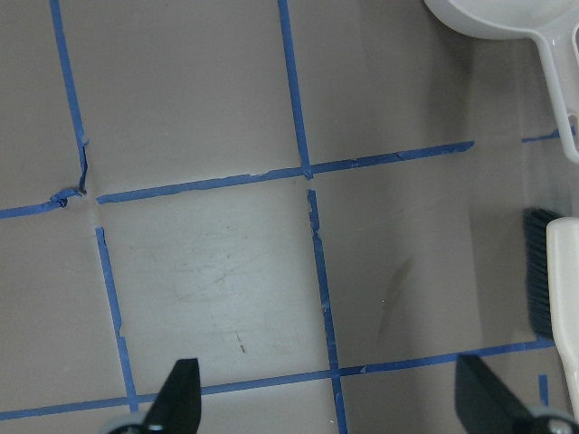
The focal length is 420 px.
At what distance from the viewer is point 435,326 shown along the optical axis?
1.584ft

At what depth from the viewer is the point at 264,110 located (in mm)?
455

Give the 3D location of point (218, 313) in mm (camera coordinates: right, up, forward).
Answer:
(-84, -109, 481)

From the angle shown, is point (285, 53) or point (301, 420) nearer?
point (285, 53)

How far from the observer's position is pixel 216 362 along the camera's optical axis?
0.488 m

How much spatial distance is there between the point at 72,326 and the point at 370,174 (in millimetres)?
381

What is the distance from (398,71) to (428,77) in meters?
0.033

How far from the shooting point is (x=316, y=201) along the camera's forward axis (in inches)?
18.37

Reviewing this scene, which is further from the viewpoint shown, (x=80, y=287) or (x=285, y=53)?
(x=80, y=287)

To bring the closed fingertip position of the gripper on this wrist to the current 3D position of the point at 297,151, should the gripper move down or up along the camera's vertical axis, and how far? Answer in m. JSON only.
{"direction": "up", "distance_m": 0.131}

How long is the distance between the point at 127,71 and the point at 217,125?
11.1cm

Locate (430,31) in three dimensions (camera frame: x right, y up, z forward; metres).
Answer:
(0.147, 0.199, 0.445)

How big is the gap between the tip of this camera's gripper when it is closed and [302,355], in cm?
34.2

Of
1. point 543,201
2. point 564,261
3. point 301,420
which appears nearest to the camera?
point 564,261

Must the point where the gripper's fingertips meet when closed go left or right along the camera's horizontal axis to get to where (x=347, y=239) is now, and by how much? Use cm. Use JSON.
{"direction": "right", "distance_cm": 5.0}

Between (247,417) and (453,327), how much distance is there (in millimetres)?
263

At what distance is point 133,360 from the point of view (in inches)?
19.19

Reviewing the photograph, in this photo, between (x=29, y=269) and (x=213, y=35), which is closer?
(x=213, y=35)

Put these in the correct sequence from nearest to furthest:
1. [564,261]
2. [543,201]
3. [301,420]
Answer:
1. [564,261]
2. [543,201]
3. [301,420]

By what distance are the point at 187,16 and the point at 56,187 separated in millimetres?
235

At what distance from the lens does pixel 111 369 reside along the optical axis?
1.605 ft

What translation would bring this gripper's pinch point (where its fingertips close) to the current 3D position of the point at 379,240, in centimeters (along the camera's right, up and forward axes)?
(8.6, 3.3, 31.1)

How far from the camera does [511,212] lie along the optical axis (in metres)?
0.467

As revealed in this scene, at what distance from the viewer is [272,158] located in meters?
0.461

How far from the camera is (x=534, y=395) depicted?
1.613ft

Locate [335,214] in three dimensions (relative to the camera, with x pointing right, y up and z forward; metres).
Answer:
(0.048, 0.004, 0.468)

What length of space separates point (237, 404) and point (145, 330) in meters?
0.139
